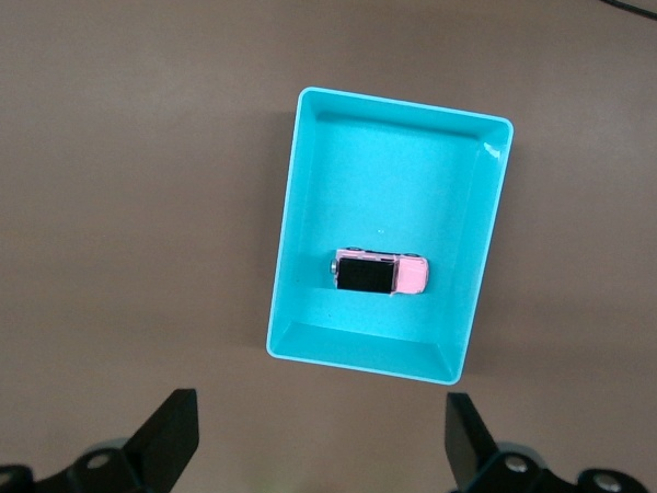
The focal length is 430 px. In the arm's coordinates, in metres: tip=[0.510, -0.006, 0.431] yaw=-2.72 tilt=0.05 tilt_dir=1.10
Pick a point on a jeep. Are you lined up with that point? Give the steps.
Jeep: at (380, 274)
Going straight down, the gripper lands at: (354, 244)
Gap right in the picture: about 0.035 m
Gap up in the picture: about -0.032 m
Picture right, in the arm's axes = (cos(yaw), sin(yaw)) = (cos(-2.72), sin(-2.72)) = (-0.912, -0.409)
Picture up, in the arm's axes = (-sin(yaw), cos(yaw)) = (0.409, -0.912)
Move = gap right * picture right + gap up * picture up = 0.035 * (-0.912, -0.409) + (-0.032) * (0.409, -0.912) = (-0.045, 0.015) m
Goal = tip + move = (0.510, -0.006) + (-0.045, 0.015) = (0.465, 0.009) m
Length of the move = sqrt((-0.045)^2 + 0.015^2) = 0.047 m
Lined up (within 0.02 m)? 0.047 >= 0.02, so no
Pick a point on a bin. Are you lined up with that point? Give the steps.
Bin: at (287, 233)
Going straight down, the gripper lands at: (354, 244)
Gap right in the picture: about -0.078 m
Gap up in the picture: about 0.025 m
Picture right, in the arm's axes = (cos(yaw), sin(yaw)) = (cos(-2.72), sin(-2.72)) = (-0.912, -0.409)
Picture up, in the arm's axes = (-sin(yaw), cos(yaw)) = (0.409, -0.912)
Move = gap right * picture right + gap up * picture up = -0.078 * (-0.912, -0.409) + 0.025 * (0.409, -0.912) = (0.081, 0.009) m
Goal = tip + move = (0.510, -0.006) + (0.081, 0.009) = (0.591, 0.003) m
Length of the move = sqrt(0.081^2 + 0.009^2) = 0.081 m
Lined up (within 0.02 m)? 0.081 >= 0.02, so no
